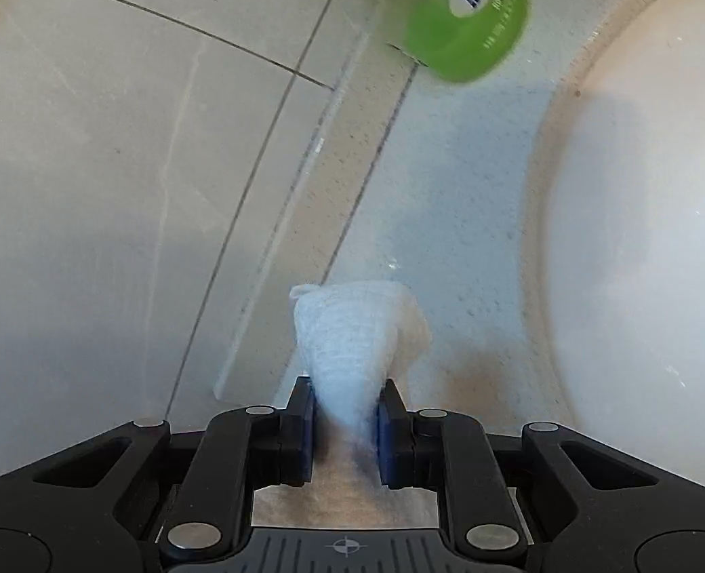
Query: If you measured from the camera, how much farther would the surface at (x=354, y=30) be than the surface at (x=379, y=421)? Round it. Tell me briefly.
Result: Looks like 9 inches.
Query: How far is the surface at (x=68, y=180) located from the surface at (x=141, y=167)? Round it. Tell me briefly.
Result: Around 2 inches, point to point.
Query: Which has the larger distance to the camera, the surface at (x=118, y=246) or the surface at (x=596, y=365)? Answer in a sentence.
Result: It would be the surface at (x=118, y=246).
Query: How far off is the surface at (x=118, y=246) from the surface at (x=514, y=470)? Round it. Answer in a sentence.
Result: The distance is about 12 inches.
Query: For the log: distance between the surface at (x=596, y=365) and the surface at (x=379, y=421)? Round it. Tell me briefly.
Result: About 6 inches.
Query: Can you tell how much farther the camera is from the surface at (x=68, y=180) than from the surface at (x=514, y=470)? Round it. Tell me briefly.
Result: Roughly 8 inches farther from the camera.
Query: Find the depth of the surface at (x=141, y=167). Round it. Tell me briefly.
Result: About 12 inches.
